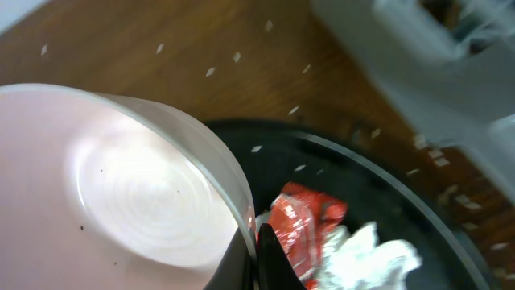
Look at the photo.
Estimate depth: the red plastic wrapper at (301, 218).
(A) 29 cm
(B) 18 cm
(B) 18 cm

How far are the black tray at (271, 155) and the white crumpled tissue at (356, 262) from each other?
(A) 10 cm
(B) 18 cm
(A) 10 cm

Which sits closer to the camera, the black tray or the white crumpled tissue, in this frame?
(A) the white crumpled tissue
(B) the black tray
(A) the white crumpled tissue

